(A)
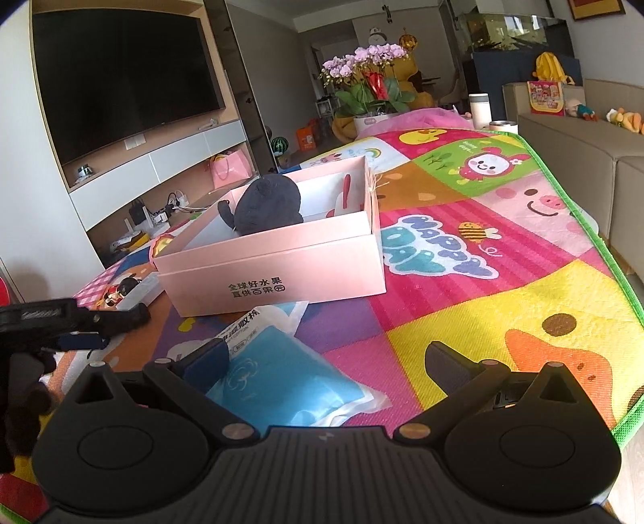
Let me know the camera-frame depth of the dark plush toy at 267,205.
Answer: 13.3 in
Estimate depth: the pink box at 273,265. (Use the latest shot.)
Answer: 8.9 in
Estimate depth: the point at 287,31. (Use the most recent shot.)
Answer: 153.4 in
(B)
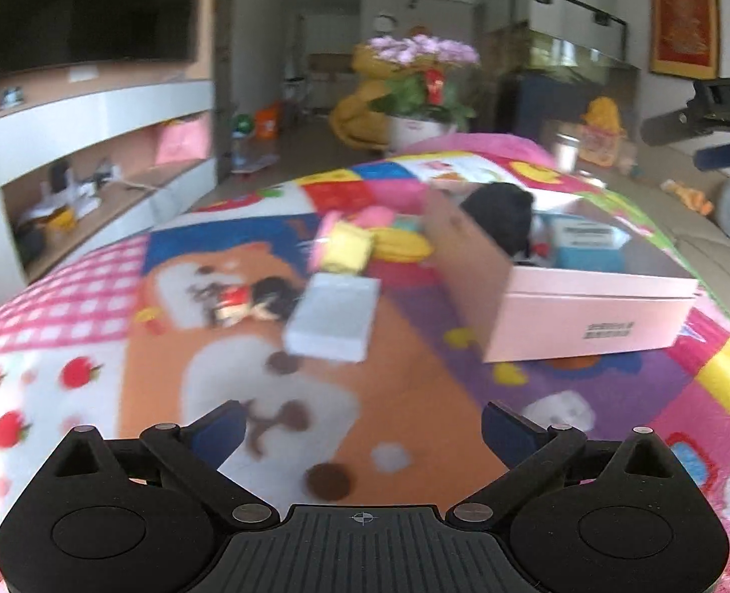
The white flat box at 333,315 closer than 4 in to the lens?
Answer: nope
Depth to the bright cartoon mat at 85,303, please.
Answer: 10.0 in
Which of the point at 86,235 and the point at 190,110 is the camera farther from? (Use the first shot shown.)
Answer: the point at 190,110
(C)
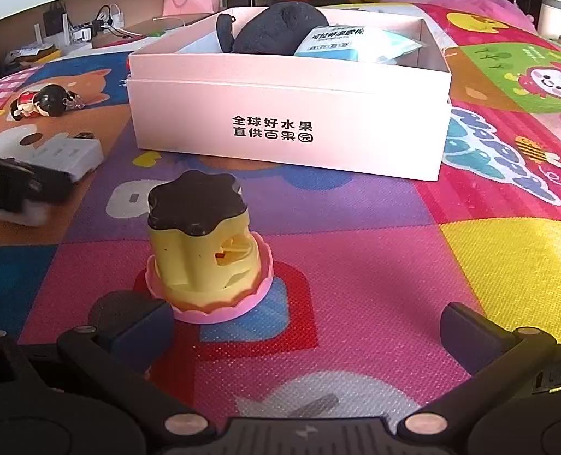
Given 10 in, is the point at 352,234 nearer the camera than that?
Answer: yep
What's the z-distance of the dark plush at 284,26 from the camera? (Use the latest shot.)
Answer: 12.6 in
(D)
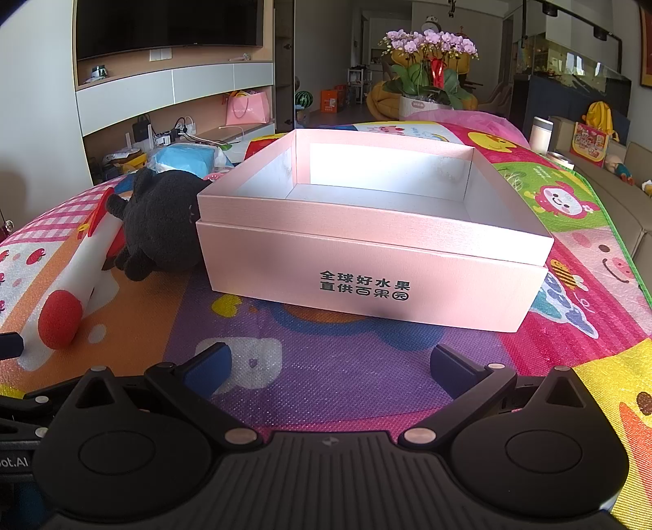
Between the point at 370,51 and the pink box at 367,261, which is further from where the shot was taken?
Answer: the point at 370,51
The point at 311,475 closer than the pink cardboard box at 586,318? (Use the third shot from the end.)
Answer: yep
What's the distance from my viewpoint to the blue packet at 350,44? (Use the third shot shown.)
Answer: 10.1 in
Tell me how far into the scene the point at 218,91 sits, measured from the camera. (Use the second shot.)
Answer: 83.4 in
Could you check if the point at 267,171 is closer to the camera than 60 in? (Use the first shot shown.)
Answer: nope
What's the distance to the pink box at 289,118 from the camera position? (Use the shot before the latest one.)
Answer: 9.1 in
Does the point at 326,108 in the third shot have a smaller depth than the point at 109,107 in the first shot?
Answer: yep
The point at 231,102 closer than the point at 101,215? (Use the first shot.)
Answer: nope
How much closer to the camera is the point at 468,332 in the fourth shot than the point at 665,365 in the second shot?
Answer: 2.4 in
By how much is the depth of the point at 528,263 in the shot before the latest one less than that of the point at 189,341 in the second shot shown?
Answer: 2.2 in
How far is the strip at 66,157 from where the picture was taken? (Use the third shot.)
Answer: 9.1 in
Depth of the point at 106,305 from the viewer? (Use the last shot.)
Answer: 7.1 in
